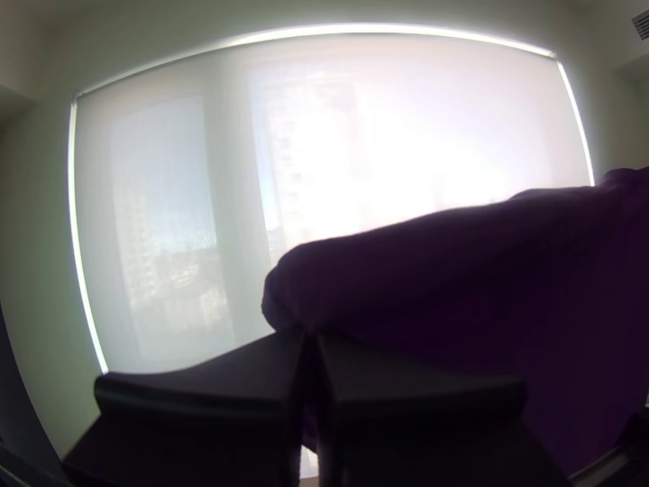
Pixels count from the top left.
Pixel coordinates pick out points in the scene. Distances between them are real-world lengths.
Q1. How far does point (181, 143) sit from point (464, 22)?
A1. The distance is about 106.0 cm.

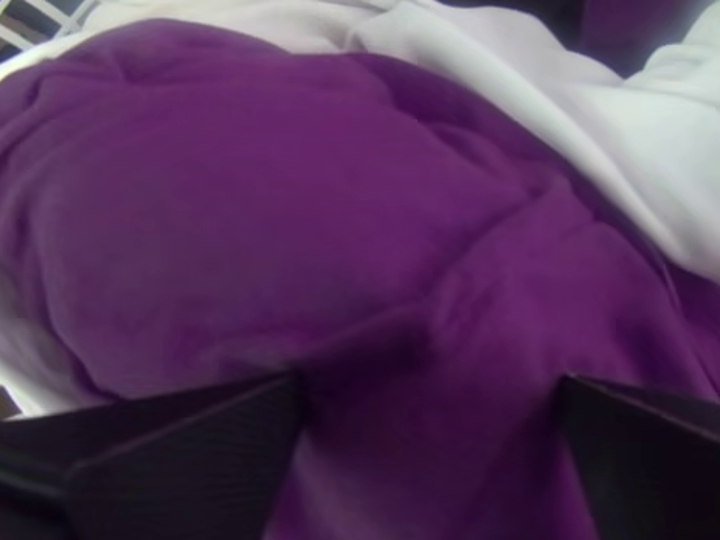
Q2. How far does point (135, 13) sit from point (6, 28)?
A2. The distance is about 6.7 cm.

